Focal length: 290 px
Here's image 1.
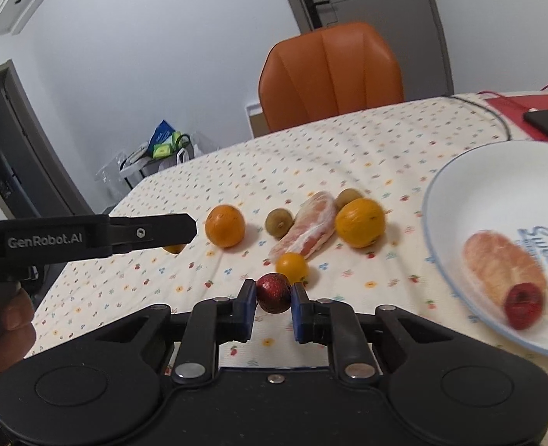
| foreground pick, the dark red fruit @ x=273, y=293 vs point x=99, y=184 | the dark red fruit @ x=273, y=293 |
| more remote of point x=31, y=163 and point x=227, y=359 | point x=31, y=163 |
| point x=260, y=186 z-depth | 0.369 metres |
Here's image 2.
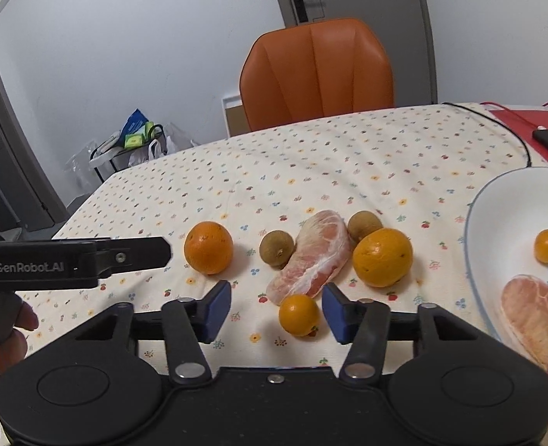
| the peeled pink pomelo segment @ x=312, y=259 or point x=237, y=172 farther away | point x=237, y=172 |
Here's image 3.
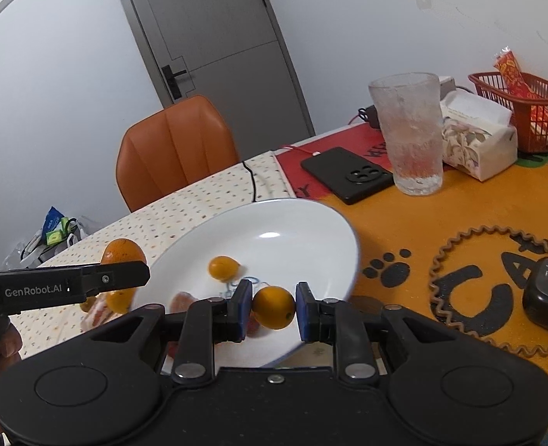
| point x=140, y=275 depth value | 0.170 metres |
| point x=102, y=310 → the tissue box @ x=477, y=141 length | 0.473 metres |
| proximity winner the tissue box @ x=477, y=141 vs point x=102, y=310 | the tissue box @ x=477, y=141 |
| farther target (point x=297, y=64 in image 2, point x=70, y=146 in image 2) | point x=70, y=146 in image 2 |
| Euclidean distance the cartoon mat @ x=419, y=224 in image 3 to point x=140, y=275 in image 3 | 0.249 metres |
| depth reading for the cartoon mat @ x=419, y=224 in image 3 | 0.260 metres |
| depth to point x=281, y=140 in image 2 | 0.419 metres |
